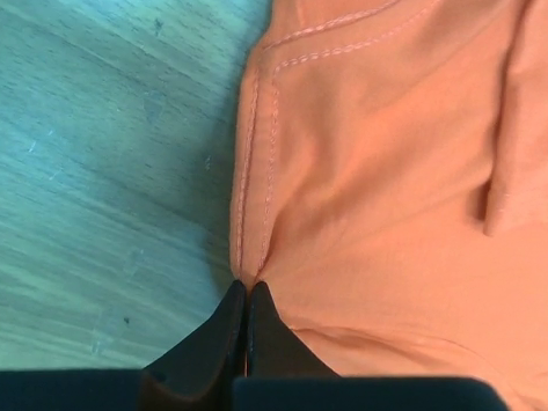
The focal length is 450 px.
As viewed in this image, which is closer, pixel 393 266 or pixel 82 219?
pixel 82 219

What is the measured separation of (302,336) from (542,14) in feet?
0.52

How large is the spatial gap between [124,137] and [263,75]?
5.3 cm

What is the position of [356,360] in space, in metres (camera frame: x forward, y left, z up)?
(0.205, -0.038, -0.071)

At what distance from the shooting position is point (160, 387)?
4.0 centimetres

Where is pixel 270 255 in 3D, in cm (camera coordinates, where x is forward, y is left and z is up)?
(17.4, 0.1, -1.9)

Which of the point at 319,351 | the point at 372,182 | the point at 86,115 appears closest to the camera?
the point at 86,115

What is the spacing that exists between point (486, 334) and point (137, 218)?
0.18 meters

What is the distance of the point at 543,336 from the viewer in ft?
0.77

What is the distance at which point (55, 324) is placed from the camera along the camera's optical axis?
0.581 ft

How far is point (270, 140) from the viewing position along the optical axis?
0.538 feet

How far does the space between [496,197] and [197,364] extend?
0.530 ft

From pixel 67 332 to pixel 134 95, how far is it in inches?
3.91

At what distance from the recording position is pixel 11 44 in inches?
5.58

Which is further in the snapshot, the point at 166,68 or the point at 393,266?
the point at 393,266

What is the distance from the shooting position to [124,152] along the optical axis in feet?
0.53

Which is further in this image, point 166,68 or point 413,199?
point 413,199

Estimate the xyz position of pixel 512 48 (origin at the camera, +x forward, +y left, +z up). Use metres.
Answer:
(0.179, -0.092, 0.061)

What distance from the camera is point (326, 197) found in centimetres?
17.5

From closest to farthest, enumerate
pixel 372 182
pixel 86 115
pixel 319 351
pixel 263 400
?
pixel 263 400, pixel 86 115, pixel 372 182, pixel 319 351

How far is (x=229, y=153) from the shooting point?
0.555ft

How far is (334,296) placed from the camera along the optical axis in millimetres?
192

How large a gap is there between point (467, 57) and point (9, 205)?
0.18 m
